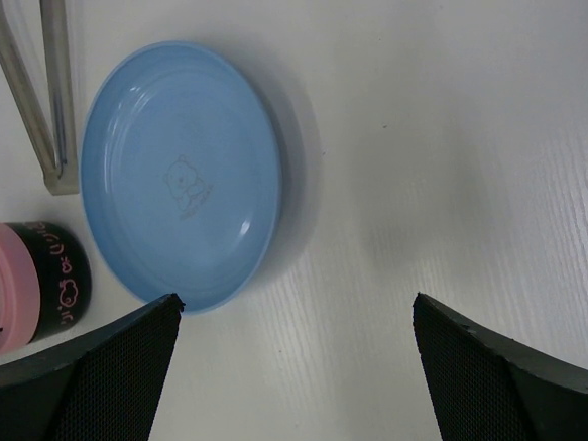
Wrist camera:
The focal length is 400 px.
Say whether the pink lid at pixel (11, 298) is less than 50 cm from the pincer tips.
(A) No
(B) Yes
B
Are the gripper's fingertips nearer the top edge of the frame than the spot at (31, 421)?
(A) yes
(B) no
A
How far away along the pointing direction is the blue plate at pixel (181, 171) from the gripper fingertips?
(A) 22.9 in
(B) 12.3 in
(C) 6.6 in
C
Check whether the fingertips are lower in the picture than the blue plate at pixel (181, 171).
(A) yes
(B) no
A
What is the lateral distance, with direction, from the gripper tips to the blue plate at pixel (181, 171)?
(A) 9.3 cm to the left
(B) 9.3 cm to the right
A
